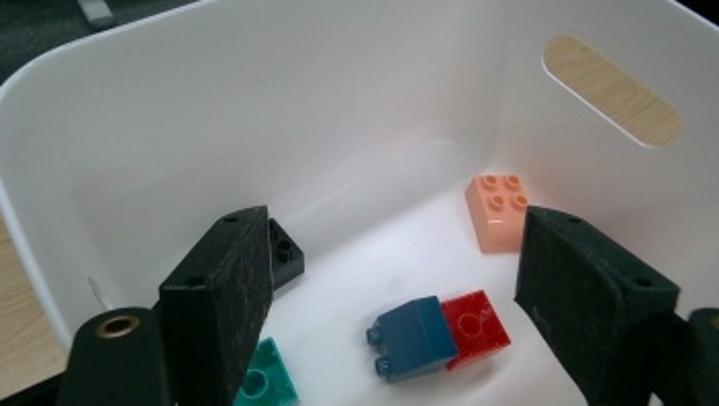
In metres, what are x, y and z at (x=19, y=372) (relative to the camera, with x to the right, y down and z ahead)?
(-0.166, 0.083, 0.210)

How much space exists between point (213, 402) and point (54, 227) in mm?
91

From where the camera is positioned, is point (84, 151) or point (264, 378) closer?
point (84, 151)

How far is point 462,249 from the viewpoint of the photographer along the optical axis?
0.283m

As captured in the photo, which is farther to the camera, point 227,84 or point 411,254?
point 411,254

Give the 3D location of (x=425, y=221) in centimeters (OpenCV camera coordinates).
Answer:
(4.3, 1.2, 29.0)

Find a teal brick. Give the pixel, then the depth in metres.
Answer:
[262, 388], 0.198 metres

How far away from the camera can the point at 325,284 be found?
10.03 inches

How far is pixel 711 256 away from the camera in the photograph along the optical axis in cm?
19.6

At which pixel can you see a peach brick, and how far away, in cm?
(497,209), 27.7 cm

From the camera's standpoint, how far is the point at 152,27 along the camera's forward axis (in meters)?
0.144

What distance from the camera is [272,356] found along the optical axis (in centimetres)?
20.7

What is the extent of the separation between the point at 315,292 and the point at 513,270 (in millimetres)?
126

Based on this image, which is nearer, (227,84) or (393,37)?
(227,84)

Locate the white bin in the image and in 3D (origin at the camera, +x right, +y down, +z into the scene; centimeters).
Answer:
[350,92], at (-0.5, -5.9, 24.0)

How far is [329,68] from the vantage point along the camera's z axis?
216mm

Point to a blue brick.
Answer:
(413,339)

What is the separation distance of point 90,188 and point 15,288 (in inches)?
4.83

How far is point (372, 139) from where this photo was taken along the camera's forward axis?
287mm

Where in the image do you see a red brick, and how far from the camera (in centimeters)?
(476, 325), 22.7 centimeters

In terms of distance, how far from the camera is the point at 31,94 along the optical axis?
0.124 m

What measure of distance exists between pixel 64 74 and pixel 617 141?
0.843ft

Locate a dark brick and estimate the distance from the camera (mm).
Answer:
(284, 251), 240 mm
